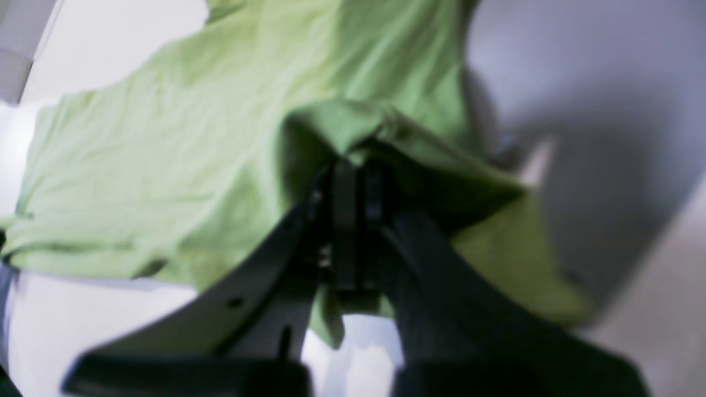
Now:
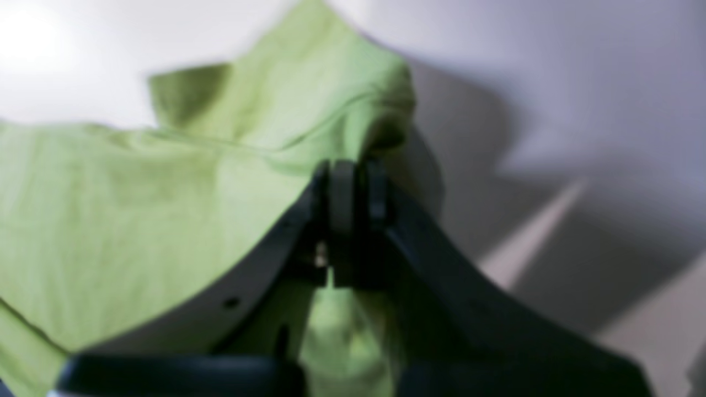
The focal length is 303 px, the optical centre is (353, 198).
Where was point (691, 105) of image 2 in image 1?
[647, 44]
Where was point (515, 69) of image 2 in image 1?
[474, 62]
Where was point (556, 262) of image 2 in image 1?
[564, 221]
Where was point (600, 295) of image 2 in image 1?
[622, 246]
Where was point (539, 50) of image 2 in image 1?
[490, 42]
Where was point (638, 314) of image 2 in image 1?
[672, 257]
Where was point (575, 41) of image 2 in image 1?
[520, 26]
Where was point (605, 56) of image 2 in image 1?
[551, 29]
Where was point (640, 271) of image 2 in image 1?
[656, 210]
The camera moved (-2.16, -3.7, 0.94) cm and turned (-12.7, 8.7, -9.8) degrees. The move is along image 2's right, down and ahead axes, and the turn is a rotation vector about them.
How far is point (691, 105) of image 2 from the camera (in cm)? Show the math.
Match in image 1: (647, 44)
Lens distortion: too large to triangulate
Depth ≈ 12.7 cm
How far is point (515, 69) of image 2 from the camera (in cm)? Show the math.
Match in image 1: (474, 62)
Lens distortion: small
With the camera's turn undone = (474, 62) rotated by (12.7, -8.7, 9.8) degrees = (463, 4)
Disparity in y = 4 - 69 = -65 px
Pixels from centre = 4 - 198 = -194 px
Depth = (focal length · move down - pixels from centre · move ahead) / disparity = (303 · (-3.7) - (-194) · 0.94) / (-65) = (-1121.1 - (-182.36)) / (-65) = -938.74 / (-65) = 14.4 cm
